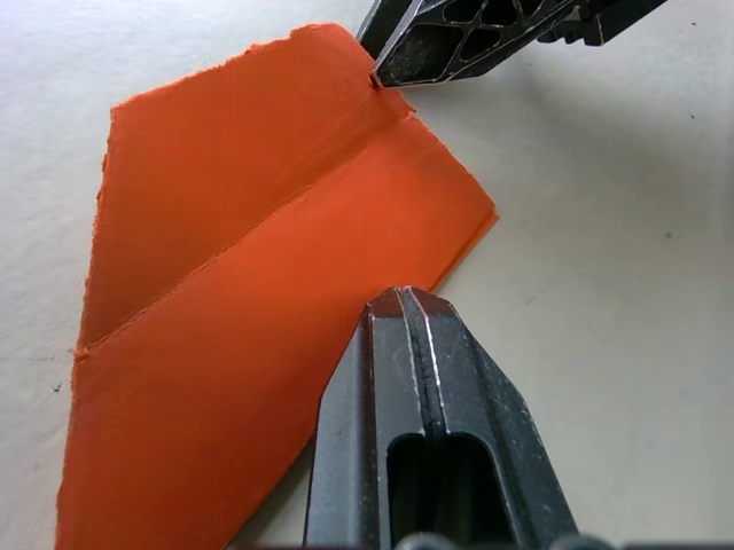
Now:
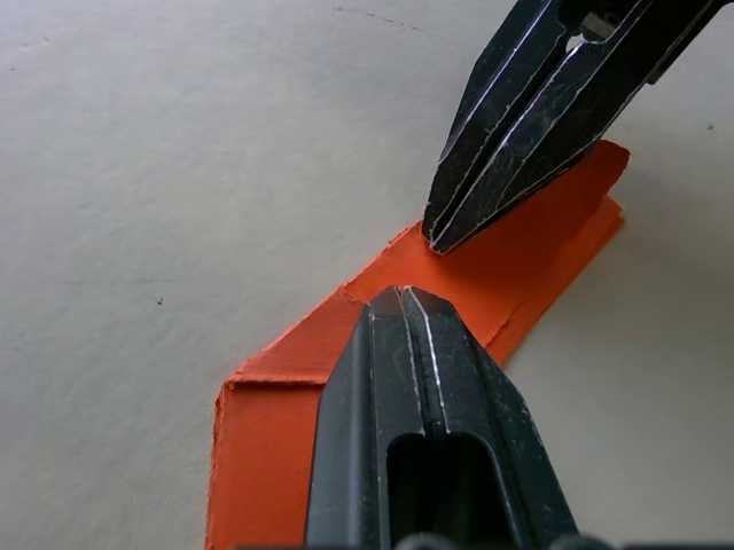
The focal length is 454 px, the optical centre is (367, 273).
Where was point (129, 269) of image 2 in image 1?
[30, 344]
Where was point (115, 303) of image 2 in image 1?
[3, 386]
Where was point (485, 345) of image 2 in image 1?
hidden
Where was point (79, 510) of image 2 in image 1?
out of view
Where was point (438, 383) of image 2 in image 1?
on the gripper
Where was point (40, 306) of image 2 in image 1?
out of view
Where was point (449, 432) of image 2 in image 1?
on the gripper
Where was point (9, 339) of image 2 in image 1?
out of view
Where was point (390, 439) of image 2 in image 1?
on the gripper
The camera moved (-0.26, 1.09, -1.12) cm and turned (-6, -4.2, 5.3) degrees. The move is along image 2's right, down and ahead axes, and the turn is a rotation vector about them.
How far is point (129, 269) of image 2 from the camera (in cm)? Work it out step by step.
Same point in image 1: (30, 344)
Lens distortion: small
With the camera's turn undone = (30, 344) rotated by (6, 4.2, -5.3) degrees = (88, 321)
Parallax in y = 321 - 269 = 52 px
Pixels from centre = 321 - 273 = 48 px
Depth = (focal length × move down - pixels from centre × move ahead) / parallax = (454 × 1.09 - 48 × (-1.12)) / 52 = (494.86 - (-53.76)) / 52 = 548.62 / 52 = 10.6 cm
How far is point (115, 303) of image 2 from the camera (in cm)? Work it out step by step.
Same point in image 1: (3, 386)
Lens distortion: too large to triangulate
Depth by eye ≈ 9.9 cm
